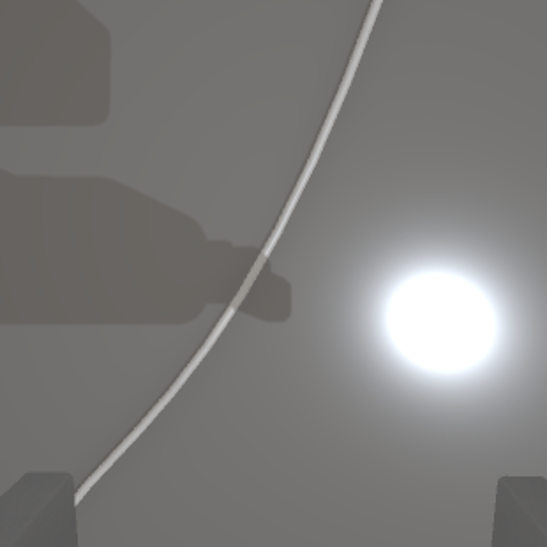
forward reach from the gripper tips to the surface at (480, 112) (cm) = 12.0
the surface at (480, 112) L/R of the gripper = right
